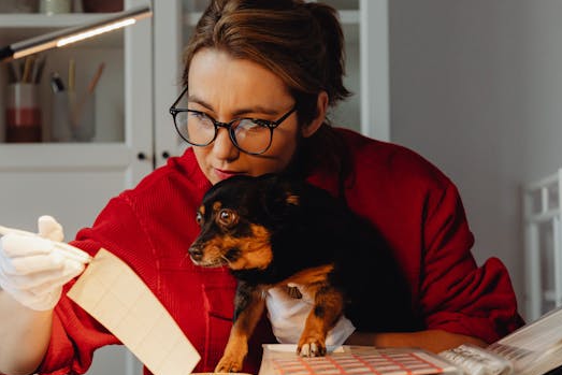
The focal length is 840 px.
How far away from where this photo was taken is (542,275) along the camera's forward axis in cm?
249

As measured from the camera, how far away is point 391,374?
0.80 m

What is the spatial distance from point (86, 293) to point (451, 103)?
6.09ft

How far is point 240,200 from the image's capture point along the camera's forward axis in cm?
113

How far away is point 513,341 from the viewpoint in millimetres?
1017

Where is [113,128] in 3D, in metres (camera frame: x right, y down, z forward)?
(-0.44, -0.15, 2.19)

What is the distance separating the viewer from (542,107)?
2529mm

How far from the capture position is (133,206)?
1420 mm

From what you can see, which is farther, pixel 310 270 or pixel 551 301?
pixel 551 301

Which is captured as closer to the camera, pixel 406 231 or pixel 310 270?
pixel 310 270

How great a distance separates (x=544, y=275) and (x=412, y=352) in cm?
165

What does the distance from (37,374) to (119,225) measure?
34 cm

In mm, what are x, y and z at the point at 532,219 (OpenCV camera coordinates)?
(733, 94, 2435)

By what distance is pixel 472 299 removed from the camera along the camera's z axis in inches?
51.8

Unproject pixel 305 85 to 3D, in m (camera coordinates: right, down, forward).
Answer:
(0.04, -0.16, 1.32)

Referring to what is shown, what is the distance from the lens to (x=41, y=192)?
7.07 ft

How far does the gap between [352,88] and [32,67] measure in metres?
0.88

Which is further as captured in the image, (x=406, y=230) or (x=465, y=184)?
(x=465, y=184)

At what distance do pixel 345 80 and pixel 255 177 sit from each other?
1.03 m

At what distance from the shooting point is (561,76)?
2538 millimetres

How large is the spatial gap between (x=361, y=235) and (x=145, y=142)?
3.38 ft

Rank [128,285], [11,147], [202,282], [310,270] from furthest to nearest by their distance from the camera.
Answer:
[11,147]
[202,282]
[310,270]
[128,285]

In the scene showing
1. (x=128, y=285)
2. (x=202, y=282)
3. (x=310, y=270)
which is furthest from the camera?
(x=202, y=282)
